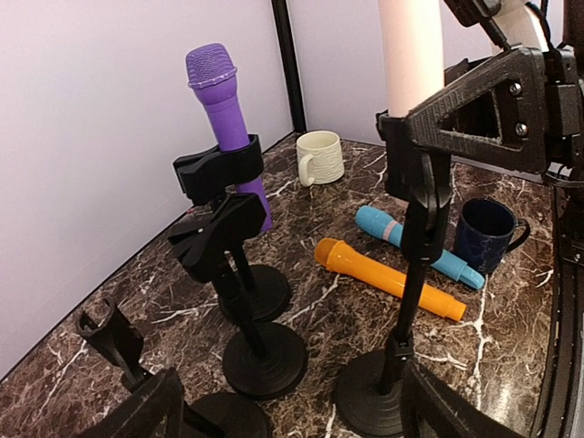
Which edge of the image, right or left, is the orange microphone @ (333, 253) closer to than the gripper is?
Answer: right
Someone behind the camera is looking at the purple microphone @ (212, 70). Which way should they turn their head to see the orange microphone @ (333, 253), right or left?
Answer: right
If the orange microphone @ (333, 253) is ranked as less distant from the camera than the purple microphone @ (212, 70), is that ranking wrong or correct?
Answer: wrong
